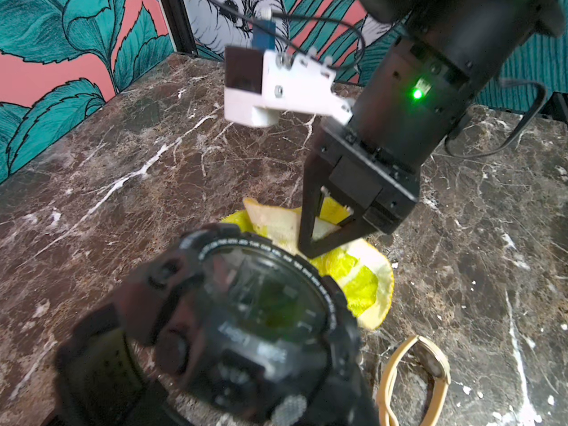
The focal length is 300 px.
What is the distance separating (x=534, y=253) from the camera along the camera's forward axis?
0.28 m

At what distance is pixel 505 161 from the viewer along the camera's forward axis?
37.0 cm

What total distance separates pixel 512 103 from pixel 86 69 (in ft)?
2.40

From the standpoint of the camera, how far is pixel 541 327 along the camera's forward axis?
242mm

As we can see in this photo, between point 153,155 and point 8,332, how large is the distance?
0.23 metres

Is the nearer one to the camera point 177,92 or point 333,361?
point 333,361

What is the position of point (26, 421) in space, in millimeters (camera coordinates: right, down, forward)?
(-185, 144, 263)

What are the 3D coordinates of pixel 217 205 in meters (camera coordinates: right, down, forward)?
(-0.074, -0.008, 0.376)

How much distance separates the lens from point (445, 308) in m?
0.27

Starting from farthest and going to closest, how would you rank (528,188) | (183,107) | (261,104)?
(183,107), (528,188), (261,104)

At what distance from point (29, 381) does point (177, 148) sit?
27.3 centimetres

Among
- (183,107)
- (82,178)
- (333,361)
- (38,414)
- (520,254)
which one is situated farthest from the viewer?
(183,107)

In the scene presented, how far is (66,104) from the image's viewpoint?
0.52m

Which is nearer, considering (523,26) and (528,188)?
(523,26)

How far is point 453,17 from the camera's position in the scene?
0.396 ft

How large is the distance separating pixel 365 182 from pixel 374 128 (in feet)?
0.09

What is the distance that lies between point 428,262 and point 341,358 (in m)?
0.26

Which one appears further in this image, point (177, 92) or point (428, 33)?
point (177, 92)

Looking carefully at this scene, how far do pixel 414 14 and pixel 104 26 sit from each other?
1.888ft

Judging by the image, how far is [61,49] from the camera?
501mm

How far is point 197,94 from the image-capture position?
534mm

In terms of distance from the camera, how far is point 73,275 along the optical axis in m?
0.34

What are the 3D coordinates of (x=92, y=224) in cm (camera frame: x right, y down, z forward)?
(-20.7, 1.1, 37.9)
